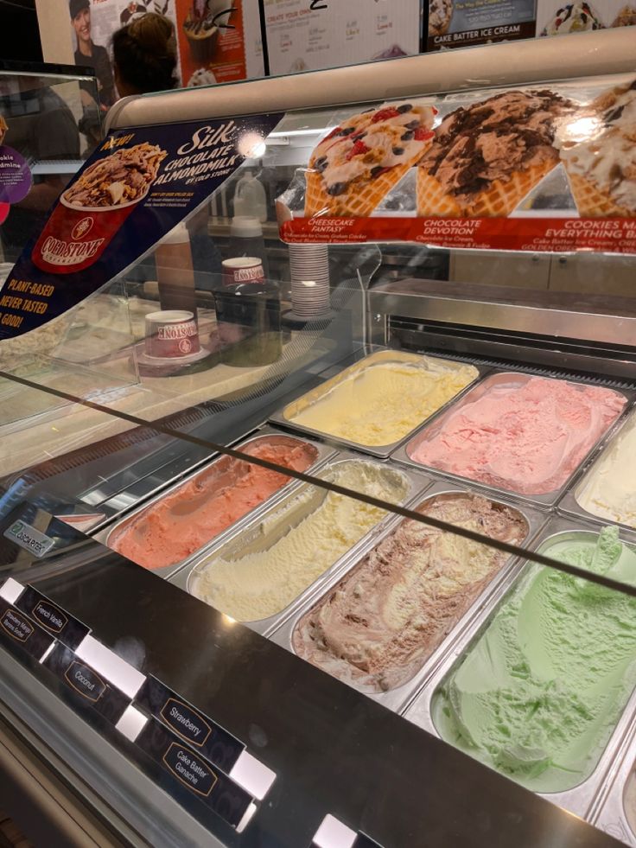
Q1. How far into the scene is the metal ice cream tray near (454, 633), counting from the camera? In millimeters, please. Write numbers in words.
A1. Seven hundred twelve millimetres

